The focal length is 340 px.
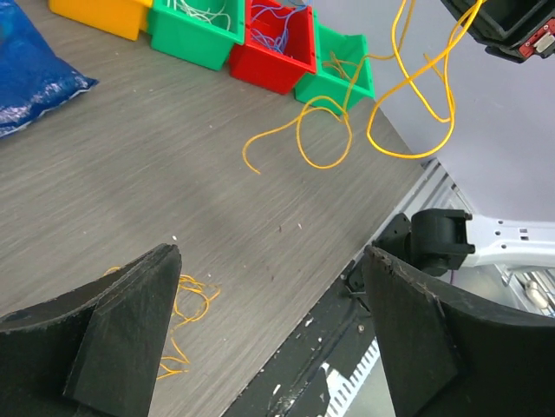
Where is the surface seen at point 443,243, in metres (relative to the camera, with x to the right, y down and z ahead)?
(0.217, 0.044, 0.445)

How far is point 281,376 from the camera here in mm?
422

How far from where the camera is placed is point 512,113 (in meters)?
0.618

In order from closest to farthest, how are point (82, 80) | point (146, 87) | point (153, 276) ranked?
1. point (153, 276)
2. point (82, 80)
3. point (146, 87)

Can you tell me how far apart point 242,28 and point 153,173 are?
9.25 inches

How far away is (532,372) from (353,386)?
469 millimetres

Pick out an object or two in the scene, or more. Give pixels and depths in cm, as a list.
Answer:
- red bin [270, 69]: 51.5 cm
- end green bin [334, 80]: 53.3 cm

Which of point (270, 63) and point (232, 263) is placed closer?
point (232, 263)

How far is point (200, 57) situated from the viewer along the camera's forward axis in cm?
49.4

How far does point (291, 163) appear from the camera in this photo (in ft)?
1.779

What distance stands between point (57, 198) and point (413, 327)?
386 millimetres

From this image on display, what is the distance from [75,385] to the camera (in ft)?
0.230

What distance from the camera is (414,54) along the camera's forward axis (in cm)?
66.4

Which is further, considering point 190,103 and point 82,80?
point 190,103

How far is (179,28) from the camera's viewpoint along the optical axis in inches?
17.44

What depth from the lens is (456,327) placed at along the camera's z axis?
2.85 inches

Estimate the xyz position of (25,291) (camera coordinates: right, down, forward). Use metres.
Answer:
(-0.243, 0.078, 0.323)

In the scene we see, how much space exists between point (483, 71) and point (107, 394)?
0.731m
